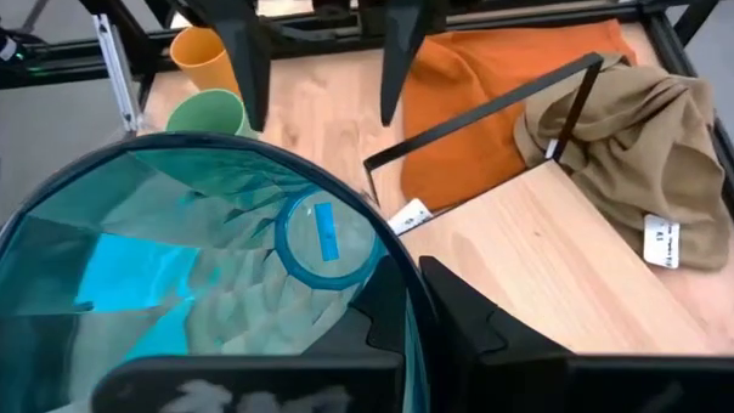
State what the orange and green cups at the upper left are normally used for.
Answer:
Holding drinks.
From the spot at pixel x=489, y=177, how far is the spot at pixel x=169, y=225, in inches?
Answer:
15.0 in
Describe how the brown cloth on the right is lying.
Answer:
The brown cloth is crumpled in a loose heap.
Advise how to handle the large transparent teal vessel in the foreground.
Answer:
Hold it gently but securely by its rim and avoid knocking it against hard surfaces, as it may be breakable.
